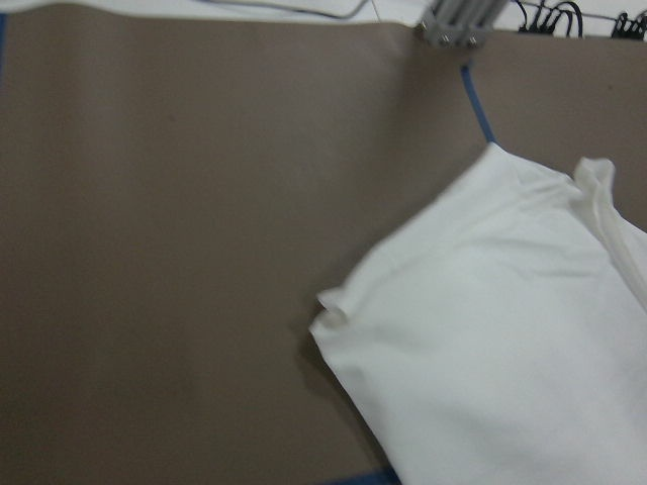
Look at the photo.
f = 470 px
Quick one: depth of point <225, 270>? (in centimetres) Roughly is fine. 32
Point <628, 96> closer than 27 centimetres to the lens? No.
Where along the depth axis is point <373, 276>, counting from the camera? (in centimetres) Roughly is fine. 34
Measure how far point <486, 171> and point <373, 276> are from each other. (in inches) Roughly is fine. 6
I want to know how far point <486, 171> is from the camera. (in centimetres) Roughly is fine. 41
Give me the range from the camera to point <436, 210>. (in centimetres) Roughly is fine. 38
